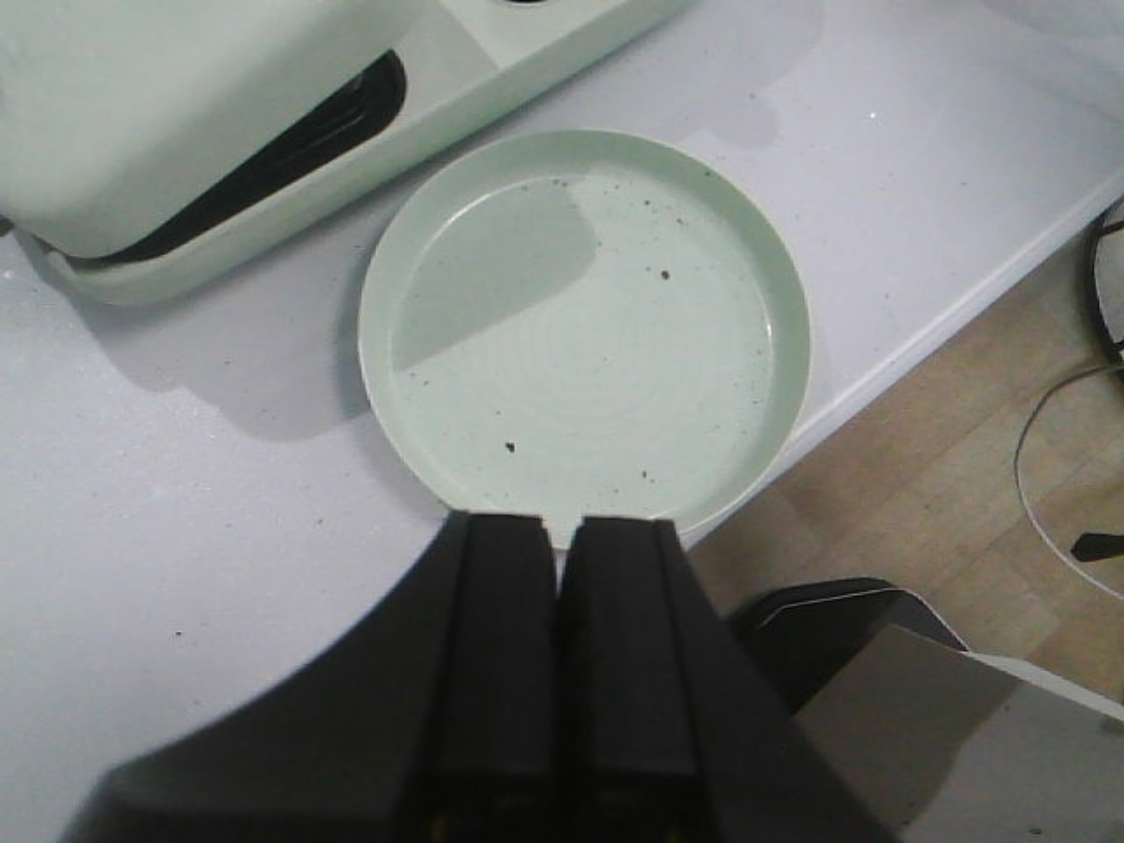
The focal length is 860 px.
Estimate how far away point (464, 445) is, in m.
0.345
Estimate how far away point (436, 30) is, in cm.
34.4
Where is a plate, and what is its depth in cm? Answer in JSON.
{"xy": [587, 338], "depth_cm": 36.4}
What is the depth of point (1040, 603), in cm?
115.0
